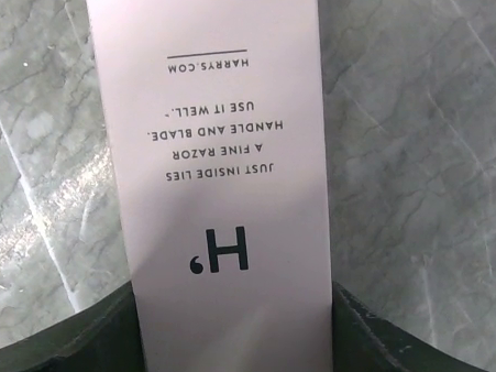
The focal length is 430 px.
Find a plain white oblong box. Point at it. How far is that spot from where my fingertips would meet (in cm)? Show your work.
Where the fingertips would meet: at (242, 288), depth ≈ 14.9 cm
Plain white oblong box: at (208, 53), depth ≈ 10.3 cm
Ahead = object depth − fingertip depth = 10.3 − 14.9 = -4.6 cm
Right of the fingertips ≈ -0.6 cm
Down from the fingertips ≈ -6.2 cm
Straight-line distance = √(ahead² + right² + down²) = √((-4.6)² + (-0.6)² + (-6.2)²) = 7.7 cm
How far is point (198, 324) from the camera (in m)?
0.117
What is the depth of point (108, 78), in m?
0.104
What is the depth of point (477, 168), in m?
0.148
